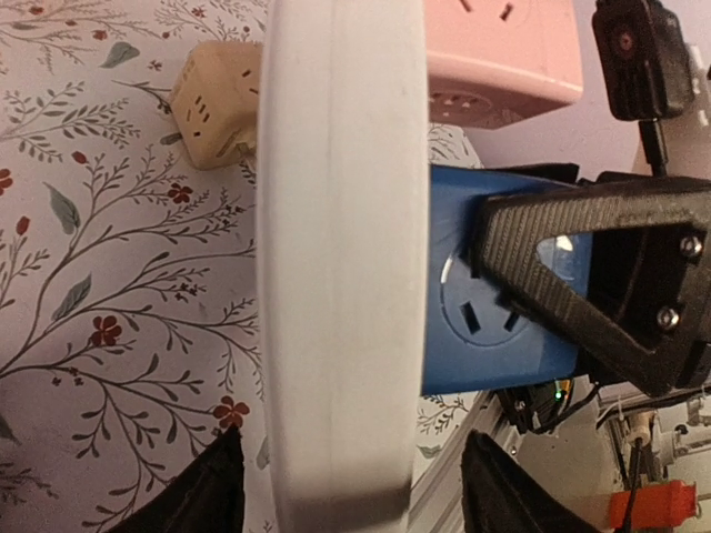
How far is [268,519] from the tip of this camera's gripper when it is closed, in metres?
0.115

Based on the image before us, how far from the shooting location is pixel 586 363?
0.099m

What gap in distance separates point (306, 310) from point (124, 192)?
0.168 metres

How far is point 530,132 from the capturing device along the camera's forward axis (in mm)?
508

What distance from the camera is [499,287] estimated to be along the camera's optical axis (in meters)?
0.090

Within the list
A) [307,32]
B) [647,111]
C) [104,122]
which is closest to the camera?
[307,32]

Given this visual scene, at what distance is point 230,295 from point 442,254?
14.4 cm

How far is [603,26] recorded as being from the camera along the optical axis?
113 millimetres

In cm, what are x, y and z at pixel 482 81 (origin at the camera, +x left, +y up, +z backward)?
(-3.2, 4.5, -8.4)

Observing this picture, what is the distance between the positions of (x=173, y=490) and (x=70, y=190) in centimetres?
16.4

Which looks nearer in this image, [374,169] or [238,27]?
[374,169]

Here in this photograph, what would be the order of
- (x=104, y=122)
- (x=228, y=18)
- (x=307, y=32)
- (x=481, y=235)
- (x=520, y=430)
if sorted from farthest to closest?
(x=520, y=430)
(x=228, y=18)
(x=104, y=122)
(x=481, y=235)
(x=307, y=32)

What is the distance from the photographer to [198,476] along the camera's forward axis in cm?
6.8

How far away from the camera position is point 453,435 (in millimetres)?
275

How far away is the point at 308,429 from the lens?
62mm

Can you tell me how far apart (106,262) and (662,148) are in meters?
0.250

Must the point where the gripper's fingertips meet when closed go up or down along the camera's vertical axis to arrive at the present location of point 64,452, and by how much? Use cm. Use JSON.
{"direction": "down", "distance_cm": 2.9}

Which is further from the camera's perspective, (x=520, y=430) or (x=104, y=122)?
(x=520, y=430)

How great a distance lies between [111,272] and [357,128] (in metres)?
0.156

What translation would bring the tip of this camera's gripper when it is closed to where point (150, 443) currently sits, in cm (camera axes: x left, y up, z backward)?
(9.2, -3.1, -4.8)

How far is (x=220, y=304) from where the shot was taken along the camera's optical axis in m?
0.193

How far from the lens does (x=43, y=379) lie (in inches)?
4.72

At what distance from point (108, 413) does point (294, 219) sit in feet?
0.477

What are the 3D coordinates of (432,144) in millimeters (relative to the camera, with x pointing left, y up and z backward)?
(-95, 139, -431)

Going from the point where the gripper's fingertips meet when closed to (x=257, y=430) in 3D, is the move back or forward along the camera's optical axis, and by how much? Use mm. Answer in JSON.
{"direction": "forward", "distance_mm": 85}

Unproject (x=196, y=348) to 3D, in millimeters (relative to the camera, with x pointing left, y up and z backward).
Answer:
(78, -43, -175)

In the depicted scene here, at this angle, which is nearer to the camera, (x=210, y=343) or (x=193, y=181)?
(x=210, y=343)
